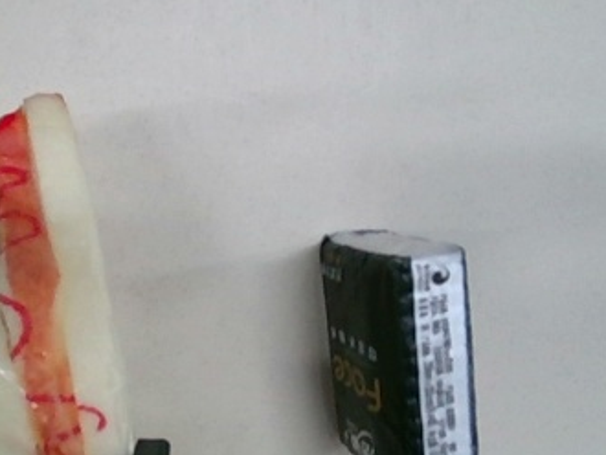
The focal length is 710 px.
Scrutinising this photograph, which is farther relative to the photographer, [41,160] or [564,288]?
[564,288]

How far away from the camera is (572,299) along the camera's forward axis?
11.17 inches

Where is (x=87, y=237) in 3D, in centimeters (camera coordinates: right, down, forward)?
(-4.5, 0.2, 14.5)

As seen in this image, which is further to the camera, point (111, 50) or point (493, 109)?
point (493, 109)

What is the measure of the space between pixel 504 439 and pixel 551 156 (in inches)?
4.28

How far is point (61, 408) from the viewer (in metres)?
0.137

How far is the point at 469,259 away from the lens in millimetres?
266

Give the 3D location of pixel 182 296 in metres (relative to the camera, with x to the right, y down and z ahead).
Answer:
(-0.039, 0.022, 0.230)

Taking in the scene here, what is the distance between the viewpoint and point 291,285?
0.796ft

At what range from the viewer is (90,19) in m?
0.212

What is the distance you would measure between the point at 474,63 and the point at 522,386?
0.123 m

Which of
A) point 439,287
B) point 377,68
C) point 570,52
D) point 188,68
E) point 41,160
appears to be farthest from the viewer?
point 570,52

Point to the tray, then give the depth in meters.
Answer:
(250, 11), 0.230 meters

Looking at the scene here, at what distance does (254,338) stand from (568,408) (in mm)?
134

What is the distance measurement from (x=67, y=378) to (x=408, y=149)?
0.504 feet

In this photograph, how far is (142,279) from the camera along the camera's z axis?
0.736ft

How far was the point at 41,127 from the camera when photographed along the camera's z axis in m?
0.150

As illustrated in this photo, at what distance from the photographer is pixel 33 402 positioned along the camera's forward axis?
135mm
